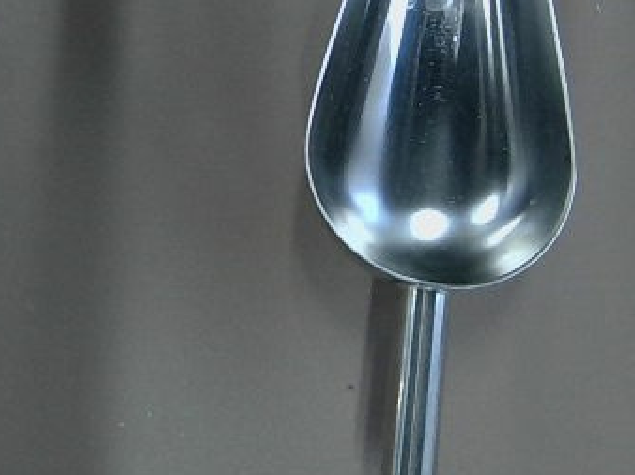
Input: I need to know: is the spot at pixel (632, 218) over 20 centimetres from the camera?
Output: Yes.
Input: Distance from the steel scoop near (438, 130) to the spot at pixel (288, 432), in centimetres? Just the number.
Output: 13.2
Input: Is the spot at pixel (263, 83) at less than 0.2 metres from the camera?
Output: No.
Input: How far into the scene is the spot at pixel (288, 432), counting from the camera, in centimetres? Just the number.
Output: 34.9
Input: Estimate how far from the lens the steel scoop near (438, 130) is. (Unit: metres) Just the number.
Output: 0.335
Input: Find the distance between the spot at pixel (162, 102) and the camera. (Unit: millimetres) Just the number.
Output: 340
